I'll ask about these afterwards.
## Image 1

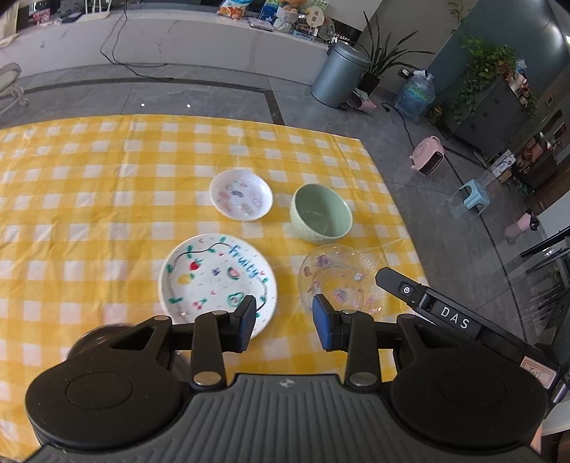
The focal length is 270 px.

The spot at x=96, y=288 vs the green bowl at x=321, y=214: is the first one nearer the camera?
Yes
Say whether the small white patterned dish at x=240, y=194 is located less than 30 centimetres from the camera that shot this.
No
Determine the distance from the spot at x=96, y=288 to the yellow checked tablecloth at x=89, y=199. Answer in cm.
It comes to 13.6 centimetres.
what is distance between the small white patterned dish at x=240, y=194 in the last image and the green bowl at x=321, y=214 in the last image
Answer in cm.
I get 13.2 centimetres.
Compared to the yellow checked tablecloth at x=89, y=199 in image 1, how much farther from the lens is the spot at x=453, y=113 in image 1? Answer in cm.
Looks like 175.7 centimetres.
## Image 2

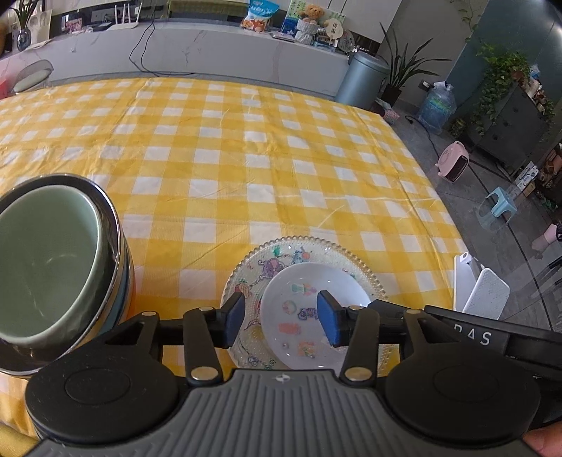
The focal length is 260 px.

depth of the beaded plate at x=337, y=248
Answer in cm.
Depth: 24.2 centimetres.
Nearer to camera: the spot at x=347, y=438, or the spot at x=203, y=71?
It's the spot at x=347, y=438.
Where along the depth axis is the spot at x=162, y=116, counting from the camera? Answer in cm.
Maybe 33.4 centimetres.
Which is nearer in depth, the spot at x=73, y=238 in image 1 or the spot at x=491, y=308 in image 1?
Should be the spot at x=73, y=238 in image 1.
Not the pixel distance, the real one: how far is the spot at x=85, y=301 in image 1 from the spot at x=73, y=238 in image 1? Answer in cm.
About 9.1 centimetres apart.
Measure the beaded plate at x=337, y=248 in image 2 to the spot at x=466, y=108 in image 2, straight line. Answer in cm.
I get 276.0 centimetres.
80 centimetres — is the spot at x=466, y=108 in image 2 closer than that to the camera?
No
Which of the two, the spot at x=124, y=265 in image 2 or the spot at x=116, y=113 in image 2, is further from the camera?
The spot at x=116, y=113 in image 2 is the farther one.
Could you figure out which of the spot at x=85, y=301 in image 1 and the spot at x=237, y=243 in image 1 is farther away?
The spot at x=237, y=243 in image 1, I'd say.
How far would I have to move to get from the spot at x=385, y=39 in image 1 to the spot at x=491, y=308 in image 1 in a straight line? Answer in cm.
Approximately 199.8 centimetres.
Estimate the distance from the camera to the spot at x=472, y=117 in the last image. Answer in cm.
The camera is 189.9 centimetres from the spot at x=472, y=117 in the last image.
